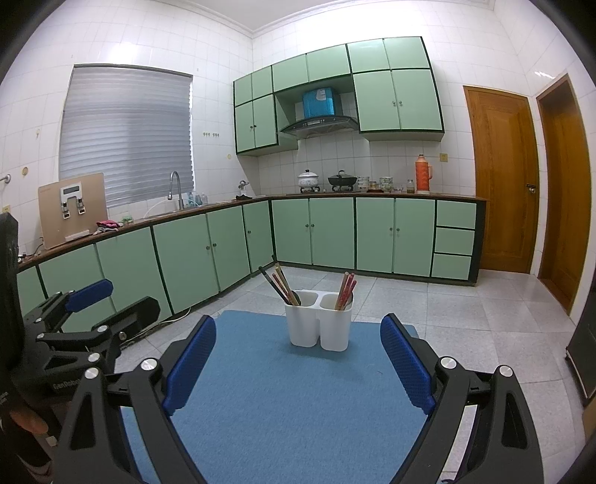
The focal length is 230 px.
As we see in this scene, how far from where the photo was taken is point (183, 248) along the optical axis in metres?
1.53

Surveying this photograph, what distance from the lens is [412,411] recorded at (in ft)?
0.96

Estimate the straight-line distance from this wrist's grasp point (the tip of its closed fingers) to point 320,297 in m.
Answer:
0.38

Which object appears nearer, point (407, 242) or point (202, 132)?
point (407, 242)

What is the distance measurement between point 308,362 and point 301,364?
0.72 inches

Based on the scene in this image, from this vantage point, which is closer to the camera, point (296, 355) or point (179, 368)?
point (179, 368)

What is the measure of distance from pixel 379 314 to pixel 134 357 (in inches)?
64.88

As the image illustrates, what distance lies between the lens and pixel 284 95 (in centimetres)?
213.0

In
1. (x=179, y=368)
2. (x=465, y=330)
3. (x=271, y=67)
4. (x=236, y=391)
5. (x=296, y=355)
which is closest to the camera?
(x=179, y=368)

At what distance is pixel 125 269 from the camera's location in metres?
1.14

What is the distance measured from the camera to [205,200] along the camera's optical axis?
219.3cm

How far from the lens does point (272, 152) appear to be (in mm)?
2750

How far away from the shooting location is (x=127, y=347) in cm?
113.4

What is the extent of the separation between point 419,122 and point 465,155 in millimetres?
703

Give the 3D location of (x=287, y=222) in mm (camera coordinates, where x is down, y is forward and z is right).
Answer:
(-322, 2363, -111)

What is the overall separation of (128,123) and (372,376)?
7.672 feet

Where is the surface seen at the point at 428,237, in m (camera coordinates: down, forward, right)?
(-0.136, 1.702, 1.095)

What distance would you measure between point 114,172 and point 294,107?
2.16 metres

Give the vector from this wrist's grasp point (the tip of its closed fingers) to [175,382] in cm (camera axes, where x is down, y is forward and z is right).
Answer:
(1.5, -5.7, -5.0)

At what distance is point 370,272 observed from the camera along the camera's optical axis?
2070 millimetres

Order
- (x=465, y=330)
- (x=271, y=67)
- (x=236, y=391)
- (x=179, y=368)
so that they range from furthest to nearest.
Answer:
1. (x=271, y=67)
2. (x=465, y=330)
3. (x=236, y=391)
4. (x=179, y=368)

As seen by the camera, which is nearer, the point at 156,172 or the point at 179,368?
the point at 179,368

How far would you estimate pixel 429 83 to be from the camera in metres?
1.32

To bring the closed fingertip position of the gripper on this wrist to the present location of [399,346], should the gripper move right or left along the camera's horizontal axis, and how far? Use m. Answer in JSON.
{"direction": "right", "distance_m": 0.049}

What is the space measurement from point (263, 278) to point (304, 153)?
1560 mm

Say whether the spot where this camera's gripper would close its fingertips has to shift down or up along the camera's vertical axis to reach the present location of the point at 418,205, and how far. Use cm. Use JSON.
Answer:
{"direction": "up", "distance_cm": 43.6}

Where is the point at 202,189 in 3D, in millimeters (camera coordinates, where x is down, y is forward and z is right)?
(-683, 2206, -1011)
